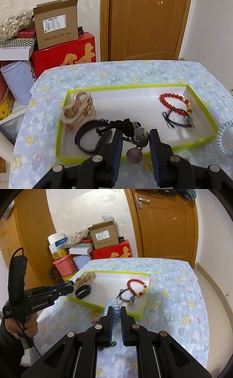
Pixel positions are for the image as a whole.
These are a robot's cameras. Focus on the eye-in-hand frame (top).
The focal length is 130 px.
Input: Could you tell me how far apart the round pendant at column 134, row 156 and the green-rimmed tray at column 129, row 87 really are?
Output: Somewhere around 186 millimetres.
Input: How far is point column 39, row 34 from where the picture was taken?
Output: Close to 577 millimetres.
Input: How much further from the camera does the table at column 85, row 80 appear to be than the round pendant at column 134, row 156?
Output: My estimate is 245 millimetres.
